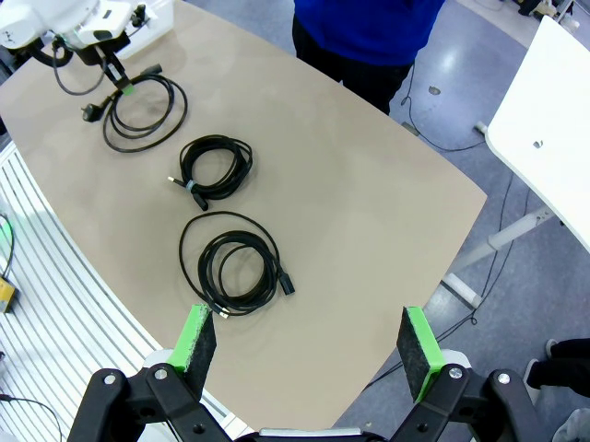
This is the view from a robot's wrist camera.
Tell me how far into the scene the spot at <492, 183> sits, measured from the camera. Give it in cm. It's about 165.2 centimetres away.
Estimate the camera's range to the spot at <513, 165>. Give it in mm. I'd say 649 millimetres.
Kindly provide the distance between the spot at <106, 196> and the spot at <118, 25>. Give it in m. About 0.305 metres, straight-line.
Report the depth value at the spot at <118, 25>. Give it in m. That's 0.381 metres.
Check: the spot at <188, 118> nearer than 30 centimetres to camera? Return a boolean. false
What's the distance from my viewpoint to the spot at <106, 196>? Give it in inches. About 21.5 inches from the camera.
